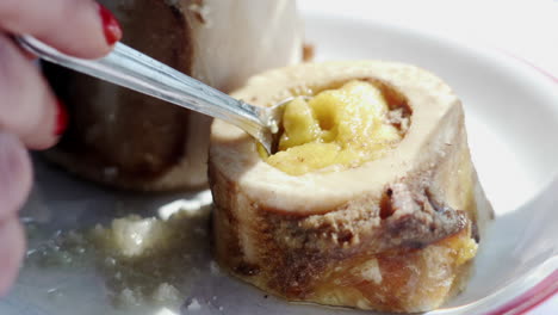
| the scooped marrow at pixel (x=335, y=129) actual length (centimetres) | 3.0 |
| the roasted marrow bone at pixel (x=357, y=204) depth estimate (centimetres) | 19.5 |
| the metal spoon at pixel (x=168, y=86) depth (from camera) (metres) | 0.195 |
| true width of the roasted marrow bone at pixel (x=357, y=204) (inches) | 2.1 |
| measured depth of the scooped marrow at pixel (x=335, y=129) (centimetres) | 21.3 |
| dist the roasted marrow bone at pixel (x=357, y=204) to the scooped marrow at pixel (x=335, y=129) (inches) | 0.9 |
